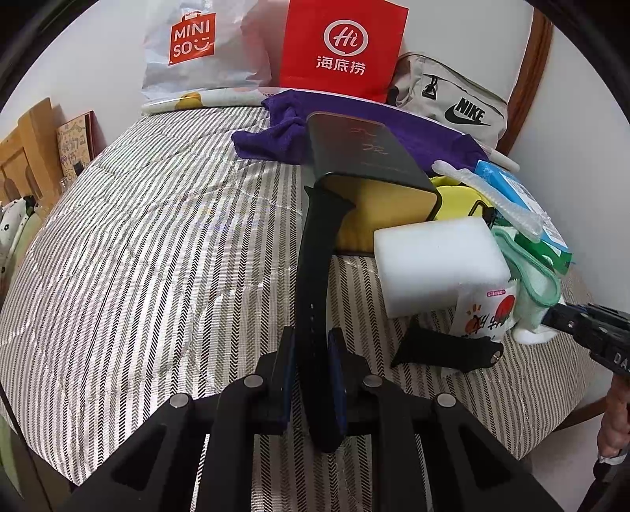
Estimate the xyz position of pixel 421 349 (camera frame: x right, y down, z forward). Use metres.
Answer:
(0.059, 0.041, 0.115)

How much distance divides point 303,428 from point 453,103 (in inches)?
23.77

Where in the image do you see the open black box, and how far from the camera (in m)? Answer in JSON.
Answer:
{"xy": [366, 158], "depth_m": 0.125}

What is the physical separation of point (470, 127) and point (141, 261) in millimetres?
634

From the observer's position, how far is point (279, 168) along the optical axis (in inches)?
8.55

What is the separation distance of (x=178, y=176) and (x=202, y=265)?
120 millimetres

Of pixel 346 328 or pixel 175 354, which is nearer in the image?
pixel 175 354

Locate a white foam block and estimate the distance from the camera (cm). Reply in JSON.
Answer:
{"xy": [437, 268], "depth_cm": 11.3}

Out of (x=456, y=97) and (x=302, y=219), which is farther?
(x=456, y=97)

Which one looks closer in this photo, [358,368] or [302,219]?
[358,368]

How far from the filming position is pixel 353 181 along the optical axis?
116 millimetres

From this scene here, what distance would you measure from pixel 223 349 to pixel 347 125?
17.5cm

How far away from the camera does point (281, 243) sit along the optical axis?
158 millimetres

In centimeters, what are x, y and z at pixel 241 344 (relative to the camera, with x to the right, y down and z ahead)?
(-3.5, 3.6, 11.5)

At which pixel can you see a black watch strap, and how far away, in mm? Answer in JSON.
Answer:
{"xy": [321, 244], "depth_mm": 116}

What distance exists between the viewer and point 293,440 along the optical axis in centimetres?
9.1

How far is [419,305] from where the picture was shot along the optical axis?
0.387ft

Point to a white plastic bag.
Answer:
(193,43)

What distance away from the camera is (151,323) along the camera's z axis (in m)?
0.111

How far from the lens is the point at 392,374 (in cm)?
11.6

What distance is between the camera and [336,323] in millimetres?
130
